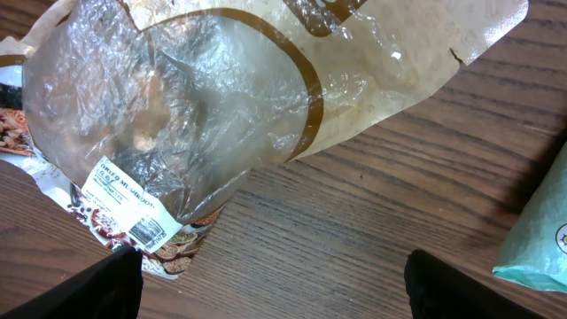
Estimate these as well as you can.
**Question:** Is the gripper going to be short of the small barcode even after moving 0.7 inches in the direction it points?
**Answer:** yep

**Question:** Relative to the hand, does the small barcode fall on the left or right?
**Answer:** Hmm, left.

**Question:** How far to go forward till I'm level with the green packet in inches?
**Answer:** 0.4 inches.

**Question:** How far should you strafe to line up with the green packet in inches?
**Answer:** Something like 3.7 inches right.

